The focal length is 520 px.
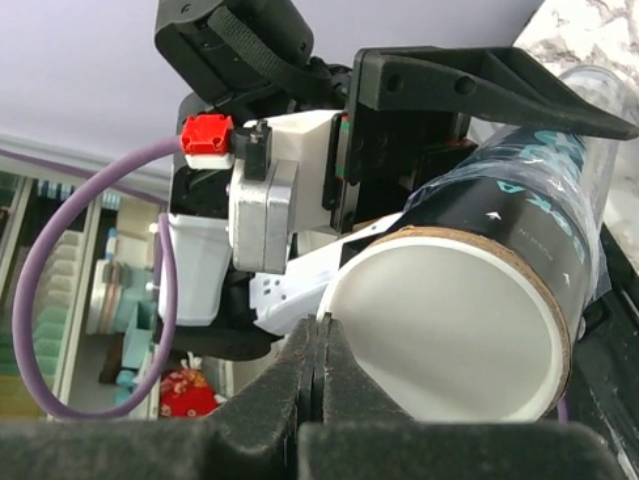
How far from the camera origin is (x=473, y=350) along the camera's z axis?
13.5cm

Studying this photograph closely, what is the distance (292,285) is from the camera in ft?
1.665

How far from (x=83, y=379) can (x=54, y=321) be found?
26.9 cm

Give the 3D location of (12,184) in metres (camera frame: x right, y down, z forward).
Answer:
(-1.496, -0.269, 2.568)

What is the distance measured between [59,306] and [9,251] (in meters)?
0.321

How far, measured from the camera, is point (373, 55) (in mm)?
213

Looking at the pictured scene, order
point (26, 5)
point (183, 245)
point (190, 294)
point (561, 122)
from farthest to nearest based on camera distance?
point (26, 5), point (190, 294), point (183, 245), point (561, 122)

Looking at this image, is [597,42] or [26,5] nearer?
[597,42]

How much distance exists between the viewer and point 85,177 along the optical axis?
2.212ft

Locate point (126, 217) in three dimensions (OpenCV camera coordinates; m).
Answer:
(-0.963, -0.112, 2.617)

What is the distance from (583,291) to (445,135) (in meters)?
0.153

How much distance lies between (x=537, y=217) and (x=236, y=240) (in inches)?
4.77

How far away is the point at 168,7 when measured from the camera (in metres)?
0.273

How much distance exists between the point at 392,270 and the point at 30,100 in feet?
2.028

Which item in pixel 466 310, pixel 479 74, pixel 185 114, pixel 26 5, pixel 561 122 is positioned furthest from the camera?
pixel 26 5

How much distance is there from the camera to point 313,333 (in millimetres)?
128

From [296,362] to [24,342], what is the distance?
0.182 m

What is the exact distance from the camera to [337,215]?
264 millimetres

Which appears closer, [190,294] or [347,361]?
[347,361]

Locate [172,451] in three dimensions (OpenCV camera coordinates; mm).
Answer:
(-10, 14, 33)

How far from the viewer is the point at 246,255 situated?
0.220m

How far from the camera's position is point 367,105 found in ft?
0.724

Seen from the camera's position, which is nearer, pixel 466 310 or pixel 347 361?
pixel 347 361
